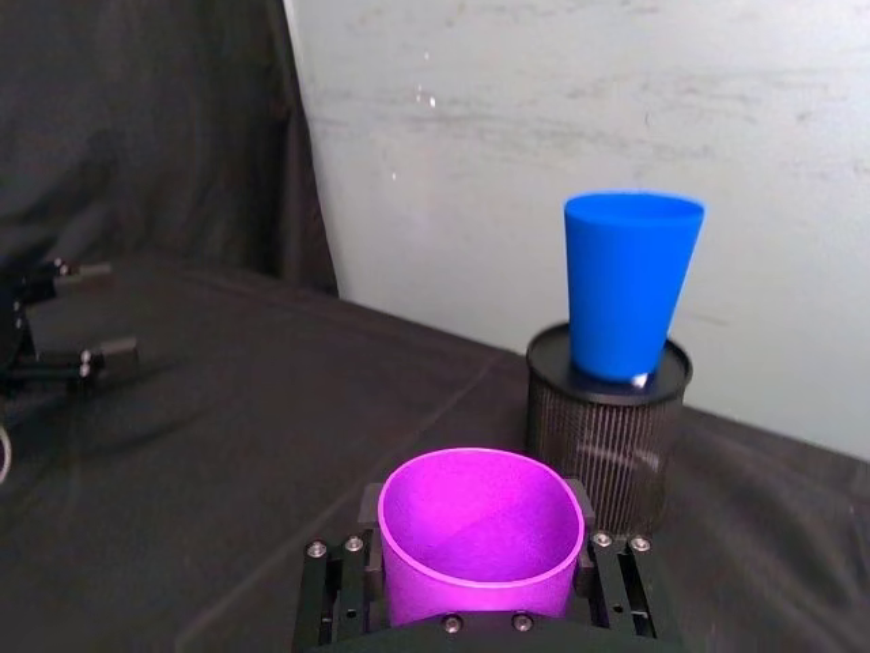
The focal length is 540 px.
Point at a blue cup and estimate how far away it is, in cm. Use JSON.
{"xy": [630, 241], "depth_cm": 22.7}
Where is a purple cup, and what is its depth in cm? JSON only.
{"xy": [481, 524], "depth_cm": 16.5}
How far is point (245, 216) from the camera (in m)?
0.88
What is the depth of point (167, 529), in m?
0.31
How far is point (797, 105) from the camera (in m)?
0.51
